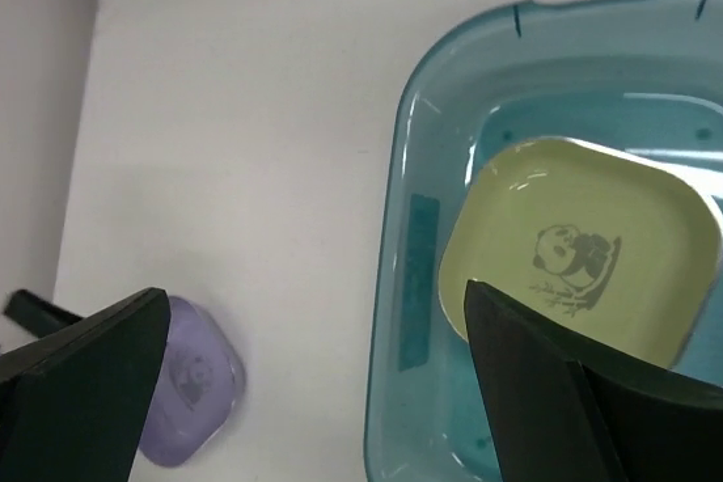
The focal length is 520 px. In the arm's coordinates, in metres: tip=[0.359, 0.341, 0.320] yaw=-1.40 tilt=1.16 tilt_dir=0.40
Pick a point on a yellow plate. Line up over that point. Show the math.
Yellow plate: pixel (586, 232)
Where the gripper would land: (501, 328)
Gap right in the image ≈ 0.065 m
Gap up in the image ≈ 0.061 m
Image right, in the arm's axes = (cos(yaw), sin(yaw)) = (cos(-1.40), sin(-1.40)) = (0.170, -0.985)
Image up, in the arm's axes = (-sin(yaw), cos(yaw)) = (0.985, 0.170)
Move = gap right * image right + gap up * image up = 0.065 * (0.170, -0.985) + 0.061 * (0.985, 0.170) = (0.071, -0.054) m
Target = tip + move = (0.359, 0.341) + (0.071, -0.054) = (0.430, 0.287) m
Length of the move = sqrt(0.071^2 + (-0.054)^2) = 0.089 m
Lined up to begin with (within 0.02 m)? 0.089 >= 0.02, so no
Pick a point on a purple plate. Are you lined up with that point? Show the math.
Purple plate: pixel (198, 389)
Where the gripper would land: (501, 328)
Gap right in the image ≈ -0.291 m
Gap up in the image ≈ -0.050 m
Image right, in the arm's axes = (cos(yaw), sin(yaw)) = (cos(-1.40), sin(-1.40)) = (0.170, -0.985)
Image up, in the arm's axes = (-sin(yaw), cos(yaw)) = (0.985, 0.170)
Move = gap right * image right + gap up * image up = -0.291 * (0.170, -0.985) + (-0.050) * (0.985, 0.170) = (-0.099, 0.278) m
Target = tip + move = (0.359, 0.341) + (-0.099, 0.278) = (0.260, 0.619) m
Length of the move = sqrt((-0.099)^2 + 0.278^2) = 0.295 m
Lined up (within 0.02 m)? 0.295 >= 0.02, so no
